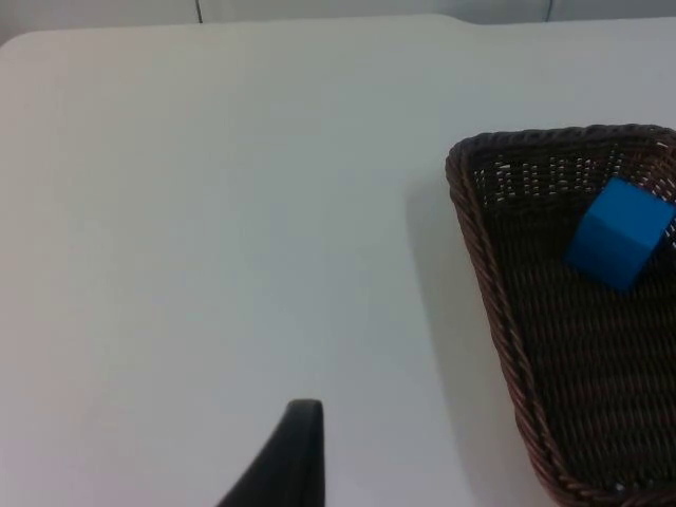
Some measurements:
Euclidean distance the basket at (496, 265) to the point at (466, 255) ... 3.5 inches
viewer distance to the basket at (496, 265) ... 16.6 inches
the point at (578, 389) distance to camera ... 16.9 inches
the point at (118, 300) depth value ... 19.0 inches
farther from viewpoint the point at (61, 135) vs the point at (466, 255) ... the point at (61, 135)
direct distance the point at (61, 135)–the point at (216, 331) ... 10.9 inches
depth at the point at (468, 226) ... 17.5 inches
